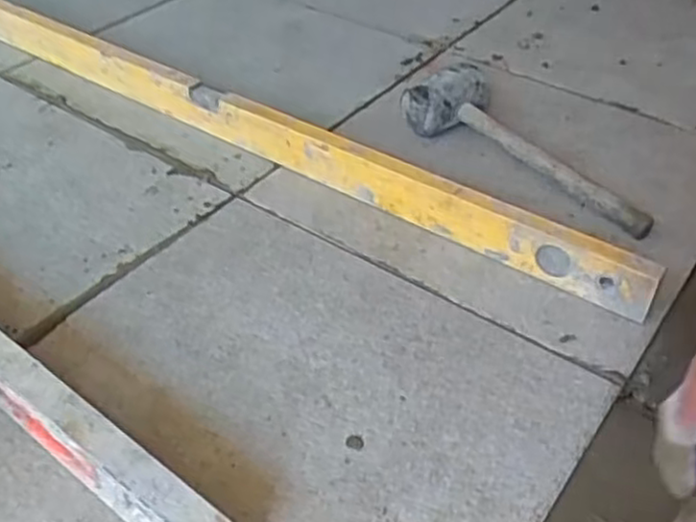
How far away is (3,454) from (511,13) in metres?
0.849

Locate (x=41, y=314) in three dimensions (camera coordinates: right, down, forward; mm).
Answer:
(-255, 44, 625)

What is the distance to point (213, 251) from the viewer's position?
686mm

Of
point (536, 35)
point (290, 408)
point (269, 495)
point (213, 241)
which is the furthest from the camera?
point (536, 35)

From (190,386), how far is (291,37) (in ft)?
1.908

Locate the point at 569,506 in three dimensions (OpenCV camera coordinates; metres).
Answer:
(0.148, 0.163, 0.504)

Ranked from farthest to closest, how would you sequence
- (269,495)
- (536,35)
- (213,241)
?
(536,35) → (213,241) → (269,495)

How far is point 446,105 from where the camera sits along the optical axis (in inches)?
31.27

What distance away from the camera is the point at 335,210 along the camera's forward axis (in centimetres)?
73.1

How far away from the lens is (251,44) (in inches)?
39.14

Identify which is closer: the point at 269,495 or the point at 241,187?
the point at 269,495

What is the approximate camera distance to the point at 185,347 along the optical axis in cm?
60.1

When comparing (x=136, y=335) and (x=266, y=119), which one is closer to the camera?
(x=136, y=335)

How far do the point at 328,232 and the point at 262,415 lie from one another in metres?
0.212

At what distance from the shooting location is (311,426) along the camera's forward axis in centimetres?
54.4

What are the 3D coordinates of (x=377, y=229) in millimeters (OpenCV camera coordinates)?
(28, -29, 710)

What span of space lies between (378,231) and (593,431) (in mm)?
269

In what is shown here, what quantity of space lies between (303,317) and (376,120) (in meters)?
0.317

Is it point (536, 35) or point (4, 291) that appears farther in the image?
point (536, 35)

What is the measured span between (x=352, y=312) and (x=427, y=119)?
0.900 feet

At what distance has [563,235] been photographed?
626 millimetres

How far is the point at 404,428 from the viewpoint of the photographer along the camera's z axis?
543 mm

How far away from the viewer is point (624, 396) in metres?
0.572
